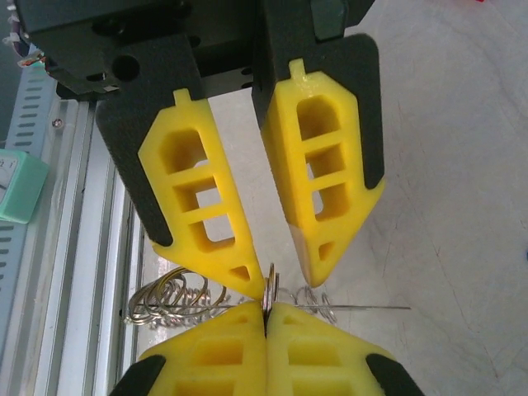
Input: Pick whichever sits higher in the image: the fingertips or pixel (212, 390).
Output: The fingertips.
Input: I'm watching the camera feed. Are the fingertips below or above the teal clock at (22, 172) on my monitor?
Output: Below.
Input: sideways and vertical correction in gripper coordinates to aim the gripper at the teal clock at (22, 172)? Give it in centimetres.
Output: Left 21.2 centimetres / down 3.2 centimetres.
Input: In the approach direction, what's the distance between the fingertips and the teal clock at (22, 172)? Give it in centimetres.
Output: 19.5 centimetres.
